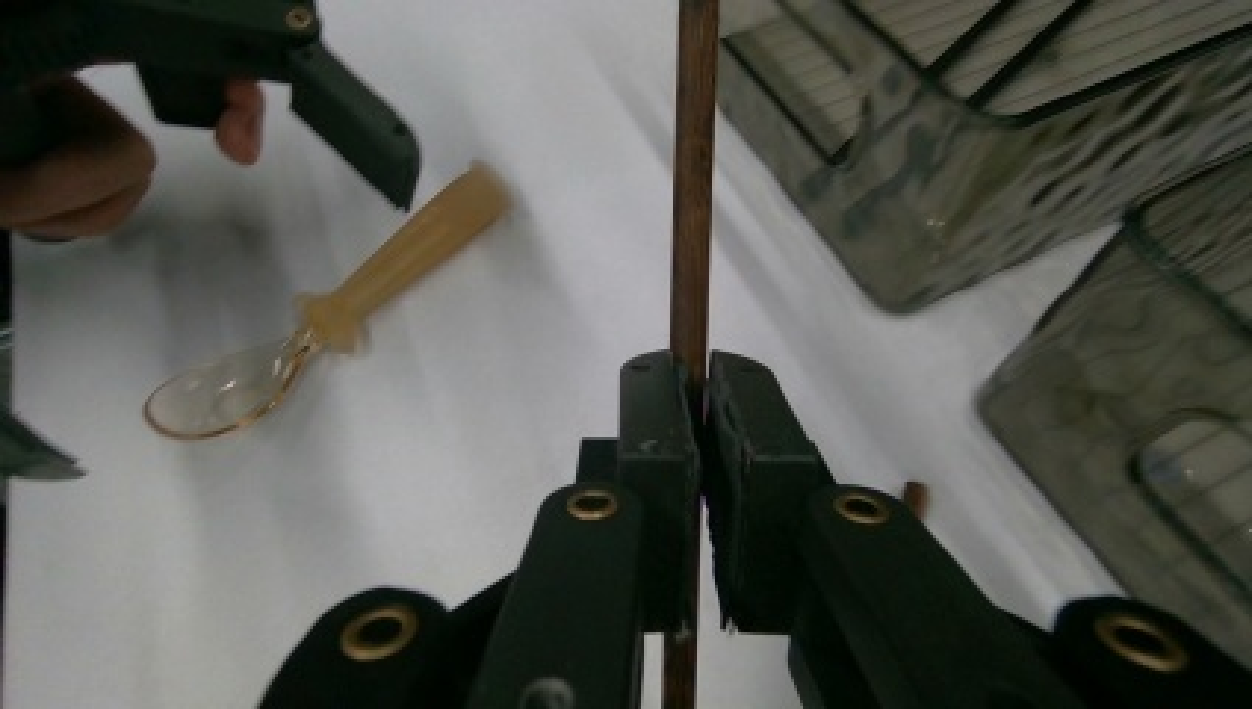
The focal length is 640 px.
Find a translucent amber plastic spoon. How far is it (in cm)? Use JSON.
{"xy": [317, 332], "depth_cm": 20.3}
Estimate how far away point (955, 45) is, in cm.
25.8
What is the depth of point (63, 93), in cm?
17.3
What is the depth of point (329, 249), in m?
0.233
